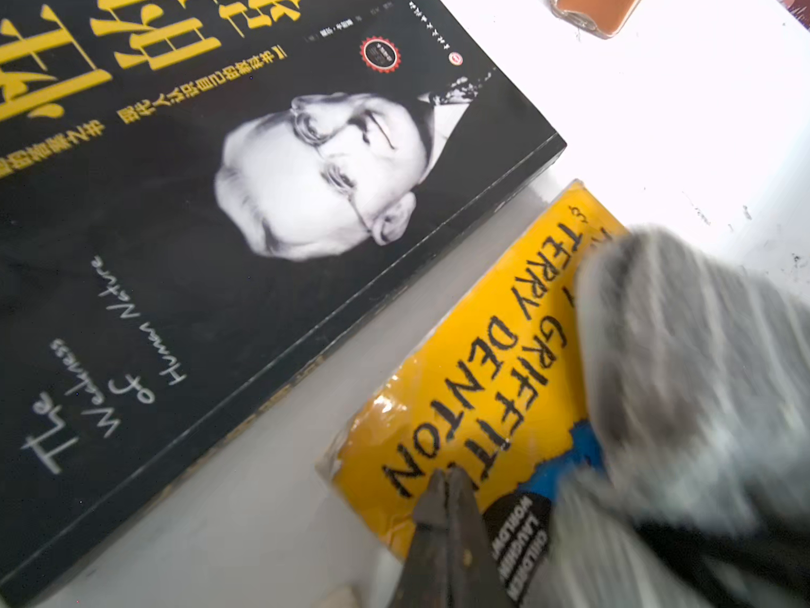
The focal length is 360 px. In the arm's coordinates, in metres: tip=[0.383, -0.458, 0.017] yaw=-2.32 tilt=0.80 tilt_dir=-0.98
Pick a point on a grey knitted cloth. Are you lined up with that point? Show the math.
Grey knitted cloth: pixel (709, 357)
Where the gripper would land if it went straight down: (441, 482)
Offset right in the picture ≈ 0.056 m
Offset up in the picture ≈ 0.029 m
Picture right, in the arm's axes = (cos(yaw), sin(yaw)) = (cos(-2.32), sin(-2.32)) = (-0.681, -0.732)
Picture up, in the arm's axes = (-sin(yaw), cos(yaw)) = (0.732, -0.681)
Move = offset right × picture right + offset up × picture up = 0.056 × (-0.681, -0.732) + 0.029 × (0.732, -0.681) = (-0.017, -0.061) m
Goal = tip + move = (0.383, -0.458) + (-0.017, -0.061) = (0.366, -0.519) m
Distance to move = √((-0.017)² + (-0.061)²) = 0.063 m
Lined up (within 0.02 m)? 0.063 ≥ 0.02, so no
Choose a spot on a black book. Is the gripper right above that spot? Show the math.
Black book: pixel (157, 219)
Where the gripper would land if it went straight down: (441, 482)
Offset right in the picture ≈ -0.080 m
Offset up in the picture ≈ 0.064 m
Picture right, in the arm's axes = (cos(yaw), sin(yaw)) = (cos(-2.32), sin(-2.32)) = (-0.681, -0.732)
Picture up, in the arm's axes = (-sin(yaw), cos(yaw)) = (0.732, -0.681)
Move = offset right × picture right + offset up × picture up = -0.080 × (-0.681, -0.732) + 0.064 × (0.732, -0.681) = (0.101, 0.015) m
Goal = tip + move = (0.383, -0.458) + (0.101, 0.015) = (0.484, -0.443) m
Distance to move = √(0.101² + 0.015²) = 0.102 m
Lined up (within 0.02 m)? 0.102 ≥ 0.02, so no
